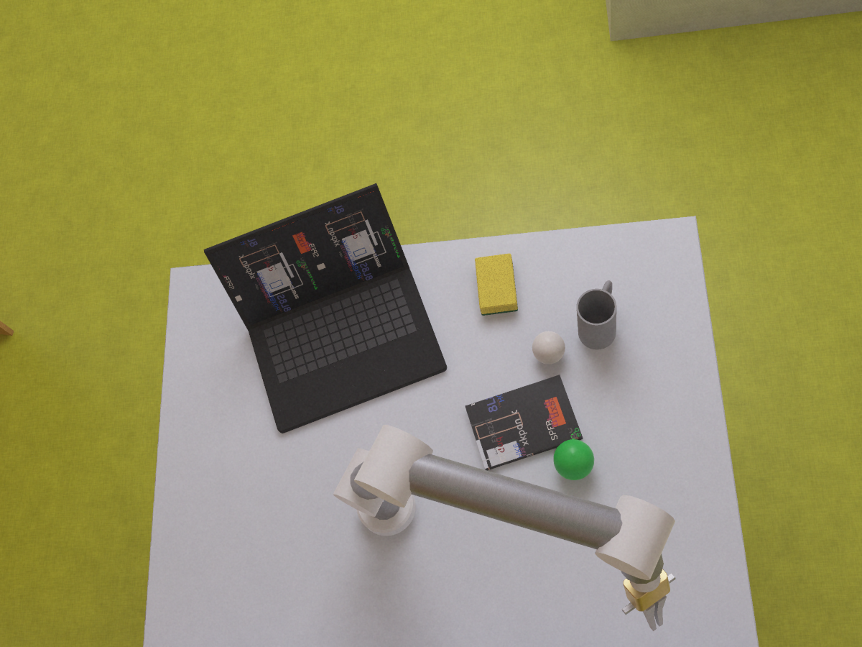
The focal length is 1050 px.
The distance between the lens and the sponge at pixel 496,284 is 1.9 m.
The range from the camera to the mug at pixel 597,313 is 1.8 m.
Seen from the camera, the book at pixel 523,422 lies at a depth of 1.8 m.
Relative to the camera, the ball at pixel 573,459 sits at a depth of 1.7 m.
